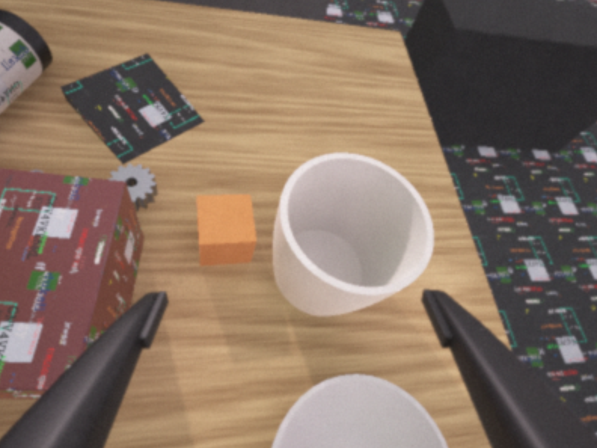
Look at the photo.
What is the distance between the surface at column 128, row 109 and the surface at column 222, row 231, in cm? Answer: approx. 16 centimeters
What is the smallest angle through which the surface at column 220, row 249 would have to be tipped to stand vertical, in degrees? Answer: approx. 2 degrees
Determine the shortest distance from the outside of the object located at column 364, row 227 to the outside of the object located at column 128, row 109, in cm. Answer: approx. 13 centimeters
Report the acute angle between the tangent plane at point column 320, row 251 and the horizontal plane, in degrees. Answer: approx. 0 degrees
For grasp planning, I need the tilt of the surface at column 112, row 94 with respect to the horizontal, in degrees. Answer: approx. 9 degrees
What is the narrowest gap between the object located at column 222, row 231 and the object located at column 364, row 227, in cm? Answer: approx. 1 centimeter
